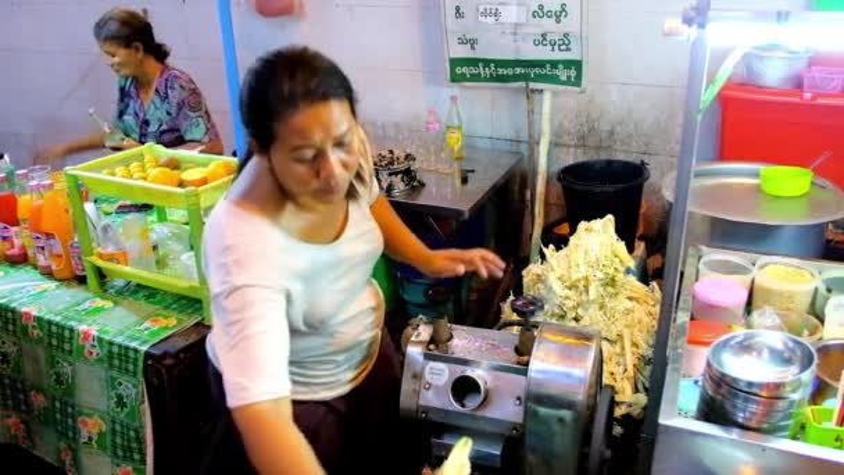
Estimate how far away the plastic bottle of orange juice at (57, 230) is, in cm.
211.1
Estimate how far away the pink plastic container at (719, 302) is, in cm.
156.4
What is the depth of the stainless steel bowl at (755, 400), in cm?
118.2
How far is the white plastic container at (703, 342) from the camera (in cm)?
146.1
